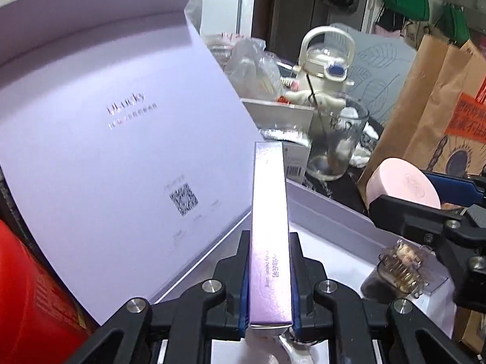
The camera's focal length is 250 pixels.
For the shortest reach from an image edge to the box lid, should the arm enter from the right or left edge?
left
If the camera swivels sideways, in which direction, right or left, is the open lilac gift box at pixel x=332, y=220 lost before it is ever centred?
left
